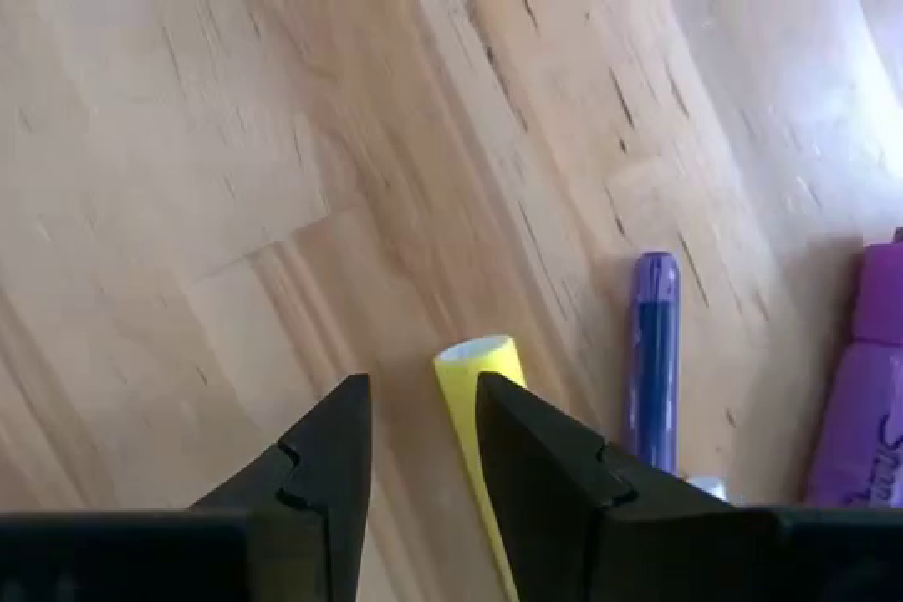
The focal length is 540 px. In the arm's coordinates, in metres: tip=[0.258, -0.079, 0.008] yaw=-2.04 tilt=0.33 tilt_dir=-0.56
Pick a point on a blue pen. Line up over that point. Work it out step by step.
Blue pen: pixel (656, 285)
Where the gripper would land: (420, 376)
Offset right in the image ~ 0.056 m
Offset up in the image ~ 0.022 m
Image right, in the arm's axes = (cos(yaw), sin(yaw)) = (cos(-2.04), sin(-2.04)) = (-0.452, -0.892)
Image up, in the arm's axes = (-sin(yaw), cos(yaw)) = (0.892, -0.452)
Move = offset right * image right + offset up * image up = 0.056 * (-0.452, -0.892) + 0.022 * (0.892, -0.452) = (-0.006, -0.060) m
New position = tip + move = (0.258, -0.079) + (-0.006, -0.060) = (0.252, -0.139) m
Distance to move = sqrt((-0.006)**2 + (-0.060)**2) = 0.060 m
Lined up before the move (within 0.02 m)? 0.060 >= 0.02, so no
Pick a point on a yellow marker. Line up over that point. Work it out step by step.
Yellow marker: pixel (485, 353)
Where the gripper would land: (420, 376)
Offset right in the image ~ 0.014 m
Offset up in the image ~ 0.006 m
Image right, in the arm's axes = (cos(yaw), sin(yaw)) = (cos(-2.04), sin(-2.04)) = (-0.452, -0.892)
Image up, in the arm's axes = (-sin(yaw), cos(yaw)) = (0.892, -0.452)
Move = offset right * image right + offset up * image up = 0.014 * (-0.452, -0.892) + 0.006 * (0.892, -0.452) = (-0.001, -0.015) m
New position = tip + move = (0.258, -0.079) + (-0.001, -0.015) = (0.257, -0.094) m
Distance to move = sqrt((-0.001)**2 + (-0.015)**2) = 0.015 m
Lined up before the move (within 0.02 m)? 0.015 < 0.02, so yes
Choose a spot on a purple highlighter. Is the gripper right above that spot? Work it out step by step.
Purple highlighter: pixel (853, 482)
Where the gripper would land: (420, 376)
Offset right in the image ~ 0.103 m
Offset up in the image ~ -0.025 m
Image right, in the arm's axes = (cos(yaw), sin(yaw)) = (cos(-2.04), sin(-2.04)) = (-0.452, -0.892)
Image up, in the arm's axes = (-sin(yaw), cos(yaw)) = (0.892, -0.452)
Move = offset right * image right + offset up * image up = 0.103 * (-0.452, -0.892) + (-0.025) * (0.892, -0.452) = (-0.069, -0.081) m
New position = tip + move = (0.258, -0.079) + (-0.069, -0.081) = (0.189, -0.160) m
Distance to move = sqrt((-0.069)**2 + (-0.081)**2) = 0.106 m
Lined up (within 0.02 m)? 0.106 >= 0.02, so no
